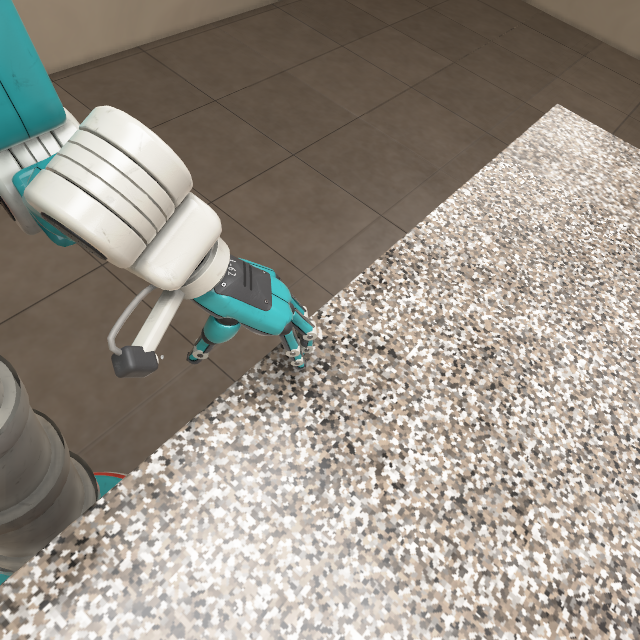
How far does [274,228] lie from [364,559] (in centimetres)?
157.7

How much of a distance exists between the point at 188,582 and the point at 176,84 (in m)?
2.307

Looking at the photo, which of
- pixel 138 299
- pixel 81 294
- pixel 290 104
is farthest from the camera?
pixel 290 104

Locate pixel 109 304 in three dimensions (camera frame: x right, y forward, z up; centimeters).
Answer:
(-61.6, 151.4, 4.5)

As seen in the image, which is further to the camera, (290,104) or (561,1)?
(561,1)

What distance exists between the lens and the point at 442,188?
2.145m

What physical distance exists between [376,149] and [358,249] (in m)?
0.619

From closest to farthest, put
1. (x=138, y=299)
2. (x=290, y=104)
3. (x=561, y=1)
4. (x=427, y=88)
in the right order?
(x=138, y=299) < (x=290, y=104) < (x=427, y=88) < (x=561, y=1)

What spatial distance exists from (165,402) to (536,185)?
1.074 m

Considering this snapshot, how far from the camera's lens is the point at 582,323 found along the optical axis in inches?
19.55

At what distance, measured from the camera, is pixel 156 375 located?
1.410 m

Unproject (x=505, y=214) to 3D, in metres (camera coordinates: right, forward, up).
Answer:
(0.206, 0.574, 0.117)

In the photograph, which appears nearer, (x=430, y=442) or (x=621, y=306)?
(x=430, y=442)

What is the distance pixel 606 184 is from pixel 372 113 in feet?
6.236

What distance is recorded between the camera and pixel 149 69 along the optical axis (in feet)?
7.382

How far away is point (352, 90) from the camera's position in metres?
2.463

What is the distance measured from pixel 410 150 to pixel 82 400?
166.7 cm

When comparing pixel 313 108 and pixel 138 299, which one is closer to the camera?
pixel 138 299

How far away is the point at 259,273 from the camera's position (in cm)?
33.3

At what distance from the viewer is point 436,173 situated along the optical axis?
219.8 cm

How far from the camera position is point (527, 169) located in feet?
2.083

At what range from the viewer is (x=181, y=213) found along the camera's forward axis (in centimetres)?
27.3

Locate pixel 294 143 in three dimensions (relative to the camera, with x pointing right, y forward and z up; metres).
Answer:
(-0.105, 2.135, 0.728)
